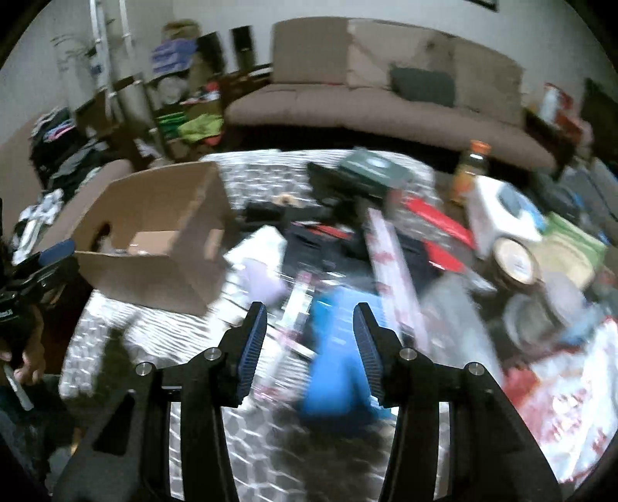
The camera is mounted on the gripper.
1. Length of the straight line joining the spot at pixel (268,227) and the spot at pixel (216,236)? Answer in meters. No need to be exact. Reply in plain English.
~0.08 meters
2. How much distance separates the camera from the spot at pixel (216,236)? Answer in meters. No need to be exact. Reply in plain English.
About 0.33 meters.
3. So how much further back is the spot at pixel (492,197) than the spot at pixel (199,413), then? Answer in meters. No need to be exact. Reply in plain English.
0.29 meters farther.
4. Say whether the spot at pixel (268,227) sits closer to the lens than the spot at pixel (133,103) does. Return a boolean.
true
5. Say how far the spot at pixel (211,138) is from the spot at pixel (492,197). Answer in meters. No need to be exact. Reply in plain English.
Close to 1.48 meters.
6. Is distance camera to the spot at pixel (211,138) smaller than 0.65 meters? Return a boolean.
false
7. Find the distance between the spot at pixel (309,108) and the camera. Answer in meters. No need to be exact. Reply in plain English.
It's 0.97 meters away.
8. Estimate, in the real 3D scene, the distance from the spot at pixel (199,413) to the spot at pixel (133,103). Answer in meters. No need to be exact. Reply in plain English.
It's about 1.83 meters.
